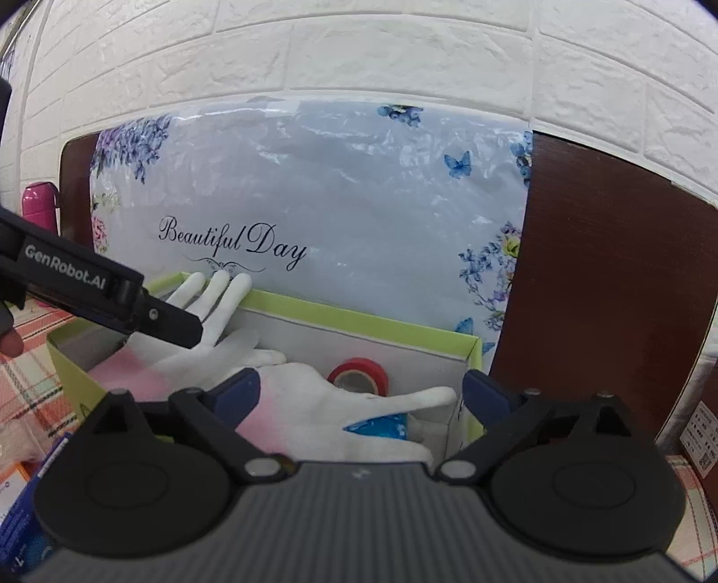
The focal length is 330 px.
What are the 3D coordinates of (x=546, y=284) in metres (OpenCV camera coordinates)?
(0.131, -0.005, 0.210)

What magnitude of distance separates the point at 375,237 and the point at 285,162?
9.1cm

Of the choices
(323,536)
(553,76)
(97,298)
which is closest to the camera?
(323,536)

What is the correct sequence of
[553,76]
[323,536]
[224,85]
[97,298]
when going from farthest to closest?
[224,85]
[553,76]
[97,298]
[323,536]

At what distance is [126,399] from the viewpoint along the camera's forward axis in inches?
2.87

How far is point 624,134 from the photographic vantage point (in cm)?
17.5

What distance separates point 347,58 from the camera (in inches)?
8.74

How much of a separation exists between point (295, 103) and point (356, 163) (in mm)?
72

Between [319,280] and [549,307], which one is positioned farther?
[319,280]

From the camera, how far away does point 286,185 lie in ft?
0.798

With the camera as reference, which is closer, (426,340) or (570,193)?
(570,193)

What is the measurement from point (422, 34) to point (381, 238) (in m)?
0.170

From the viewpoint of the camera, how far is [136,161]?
28.1 centimetres

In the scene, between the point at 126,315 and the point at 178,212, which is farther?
the point at 178,212

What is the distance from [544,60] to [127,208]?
429mm

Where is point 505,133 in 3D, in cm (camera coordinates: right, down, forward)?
(9.7, -10.6, 19.0)

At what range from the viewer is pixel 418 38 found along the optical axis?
0.202 metres

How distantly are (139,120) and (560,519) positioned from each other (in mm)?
436

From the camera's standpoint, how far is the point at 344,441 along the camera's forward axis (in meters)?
0.160

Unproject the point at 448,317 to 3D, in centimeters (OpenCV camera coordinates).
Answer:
(6.4, 1.9, 23.7)

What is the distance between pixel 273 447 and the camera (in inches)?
5.92

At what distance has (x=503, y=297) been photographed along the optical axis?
22.2 cm

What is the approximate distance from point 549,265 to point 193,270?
307 mm
